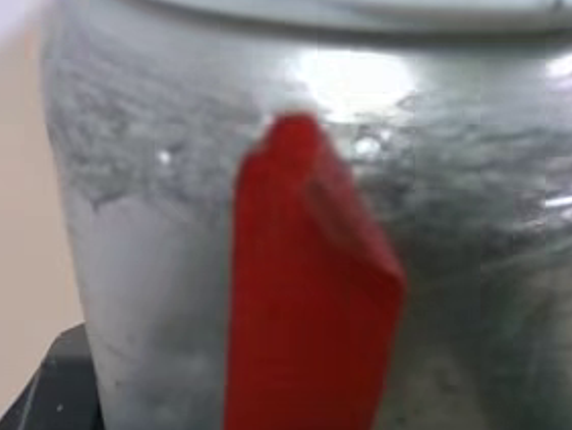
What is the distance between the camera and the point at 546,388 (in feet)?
0.19

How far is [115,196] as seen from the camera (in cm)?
5.8

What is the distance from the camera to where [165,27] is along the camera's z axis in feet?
0.18

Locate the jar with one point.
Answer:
[381, 308]

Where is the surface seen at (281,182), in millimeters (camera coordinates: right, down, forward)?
(0, -2, 54)

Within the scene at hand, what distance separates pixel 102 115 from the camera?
0.189 feet

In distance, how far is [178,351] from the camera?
0.06m

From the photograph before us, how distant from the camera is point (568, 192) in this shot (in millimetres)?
57

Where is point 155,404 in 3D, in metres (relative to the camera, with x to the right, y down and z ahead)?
(-0.010, 0.014, 0.058)

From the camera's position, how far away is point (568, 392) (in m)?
0.06

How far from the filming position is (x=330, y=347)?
5.6cm
